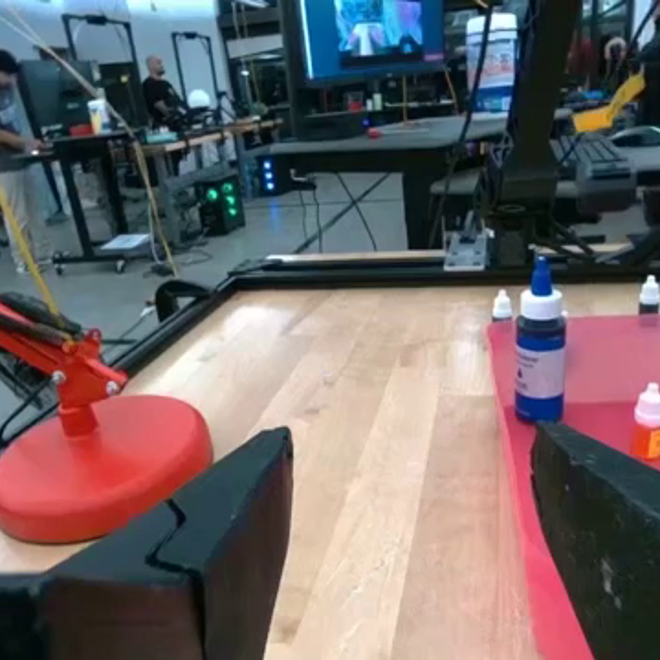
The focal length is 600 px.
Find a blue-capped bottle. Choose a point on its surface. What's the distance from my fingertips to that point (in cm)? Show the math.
Where the fingertips would meet: at (408, 439), depth ≈ 11.0 cm
Blue-capped bottle: at (541, 349), depth ≈ 41.2 cm
Forward = object depth - fingertip depth = 41.2 - 11.0 = 30.2 cm
Right of the fingertips ≈ 12.1 cm
Down from the fingertips ≈ -1.0 cm
Total distance = √(forward² + right² + down²) = √(30.2² + 12.1² + (-1.0)²) = 32.5 cm
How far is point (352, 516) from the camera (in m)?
0.360
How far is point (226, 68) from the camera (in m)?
3.930
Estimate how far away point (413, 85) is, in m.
1.511
